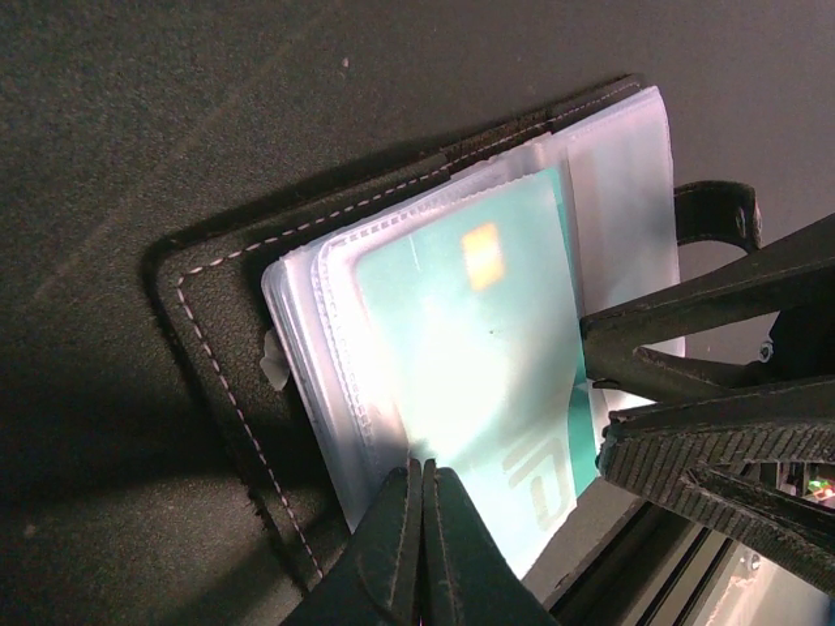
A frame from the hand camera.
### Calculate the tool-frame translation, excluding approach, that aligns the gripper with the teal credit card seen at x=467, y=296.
0.01 meters right / 0.03 meters up

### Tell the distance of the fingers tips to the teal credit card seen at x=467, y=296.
roughly 0.04 meters

